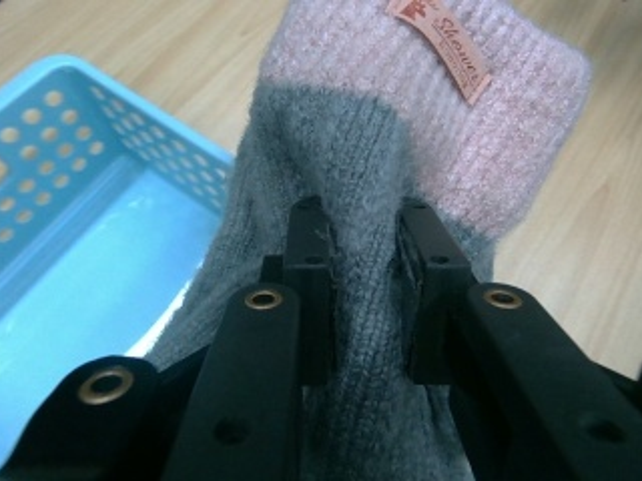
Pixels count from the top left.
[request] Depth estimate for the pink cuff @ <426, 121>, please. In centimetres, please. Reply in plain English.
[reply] The pink cuff @ <426, 121> appears at a camera distance of 10.7 cm.
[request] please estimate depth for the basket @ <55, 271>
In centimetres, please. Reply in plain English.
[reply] The depth of the basket @ <55, 271> is 27.8 cm.
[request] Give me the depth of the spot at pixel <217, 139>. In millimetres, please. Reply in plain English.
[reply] From where the picture was taken, the spot at pixel <217, 139> is about 316 mm away.
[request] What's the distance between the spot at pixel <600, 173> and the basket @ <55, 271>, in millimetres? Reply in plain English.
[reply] The real-world distance between the spot at pixel <600, 173> and the basket @ <55, 271> is approximately 379 mm.
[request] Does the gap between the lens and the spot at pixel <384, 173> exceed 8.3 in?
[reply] No
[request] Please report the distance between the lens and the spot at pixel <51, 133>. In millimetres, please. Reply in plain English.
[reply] The distance from the camera to the spot at pixel <51, 133> is 251 mm.
